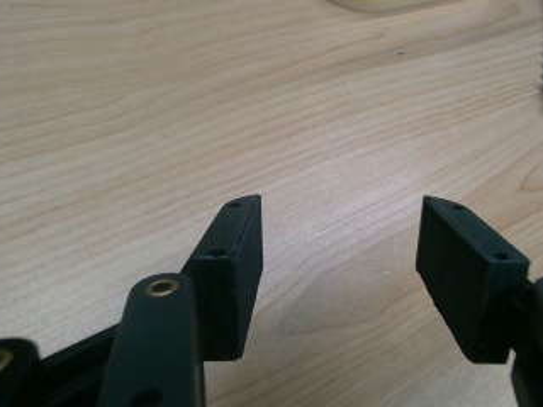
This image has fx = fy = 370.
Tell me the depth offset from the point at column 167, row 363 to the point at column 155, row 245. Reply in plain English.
My estimate is 0.087m.
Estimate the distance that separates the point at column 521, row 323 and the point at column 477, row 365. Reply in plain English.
I'd say 0.067m.
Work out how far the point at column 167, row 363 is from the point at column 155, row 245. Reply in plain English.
About 0.092m, straight-line.
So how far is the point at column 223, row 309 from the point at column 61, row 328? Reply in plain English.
Somewhere around 0.074m.
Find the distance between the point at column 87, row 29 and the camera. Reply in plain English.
About 0.208m.
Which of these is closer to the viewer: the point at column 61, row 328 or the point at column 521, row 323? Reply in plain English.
the point at column 521, row 323
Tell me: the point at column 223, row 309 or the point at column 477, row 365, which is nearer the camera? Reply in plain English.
It's the point at column 223, row 309.
